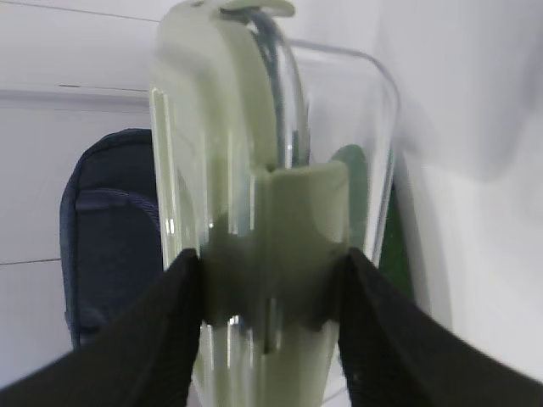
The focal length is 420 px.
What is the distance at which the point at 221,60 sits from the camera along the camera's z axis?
0.305ft

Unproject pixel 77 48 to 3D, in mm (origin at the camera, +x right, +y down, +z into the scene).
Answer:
(-374, -266, 801)

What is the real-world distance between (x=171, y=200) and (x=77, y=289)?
0.746 feet

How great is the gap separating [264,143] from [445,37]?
18.4 cm

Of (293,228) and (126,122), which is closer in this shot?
(293,228)

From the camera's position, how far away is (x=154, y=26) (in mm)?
738

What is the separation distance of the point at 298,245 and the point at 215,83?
40 mm

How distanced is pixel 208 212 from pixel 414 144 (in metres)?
0.184

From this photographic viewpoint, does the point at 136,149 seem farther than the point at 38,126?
No

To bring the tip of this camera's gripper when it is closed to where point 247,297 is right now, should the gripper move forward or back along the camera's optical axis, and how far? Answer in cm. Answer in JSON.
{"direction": "back", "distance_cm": 2.6}

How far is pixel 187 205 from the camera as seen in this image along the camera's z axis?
129 mm

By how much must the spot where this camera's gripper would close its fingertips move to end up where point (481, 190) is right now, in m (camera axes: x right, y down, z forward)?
(0.105, -0.024, 0.088)

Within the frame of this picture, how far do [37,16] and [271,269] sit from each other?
30.03 inches

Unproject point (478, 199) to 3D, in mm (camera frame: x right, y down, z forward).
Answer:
(103, 6, 211)

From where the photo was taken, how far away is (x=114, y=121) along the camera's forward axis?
1046 mm

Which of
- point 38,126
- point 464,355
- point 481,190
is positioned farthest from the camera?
point 38,126

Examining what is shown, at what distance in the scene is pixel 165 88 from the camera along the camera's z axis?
128mm

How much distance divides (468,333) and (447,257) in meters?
0.040

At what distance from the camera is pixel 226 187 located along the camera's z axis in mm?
92

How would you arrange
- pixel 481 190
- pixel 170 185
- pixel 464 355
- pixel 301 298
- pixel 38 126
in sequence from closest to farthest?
pixel 464 355 < pixel 301 298 < pixel 170 185 < pixel 481 190 < pixel 38 126

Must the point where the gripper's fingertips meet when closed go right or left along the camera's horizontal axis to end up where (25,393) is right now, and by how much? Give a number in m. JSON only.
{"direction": "left", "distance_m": 0.034}

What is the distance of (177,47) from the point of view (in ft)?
0.382

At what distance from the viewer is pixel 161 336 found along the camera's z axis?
0.076 m

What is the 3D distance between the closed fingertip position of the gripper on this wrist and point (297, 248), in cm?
3.4

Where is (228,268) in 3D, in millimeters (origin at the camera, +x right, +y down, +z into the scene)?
(-11, 19, 98)

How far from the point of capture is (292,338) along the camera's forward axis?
0.321ft

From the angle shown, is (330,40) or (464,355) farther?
(330,40)
